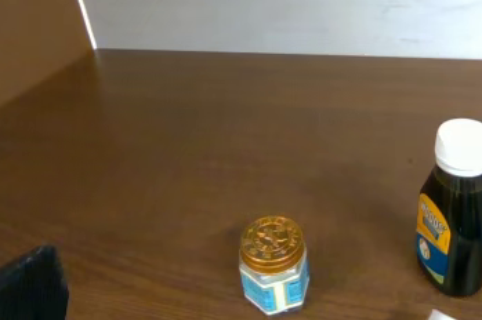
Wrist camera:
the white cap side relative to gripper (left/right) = right
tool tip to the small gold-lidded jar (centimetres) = 17
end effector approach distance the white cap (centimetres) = 14
